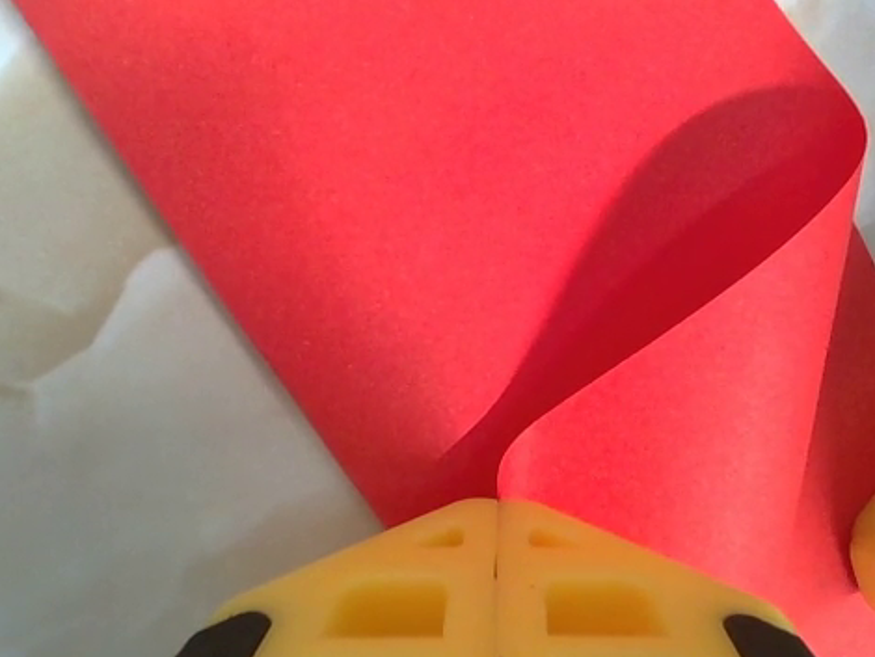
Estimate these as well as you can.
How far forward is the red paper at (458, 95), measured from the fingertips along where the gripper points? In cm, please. 2.9 cm from the fingertips.
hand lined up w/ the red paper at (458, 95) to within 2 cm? nope
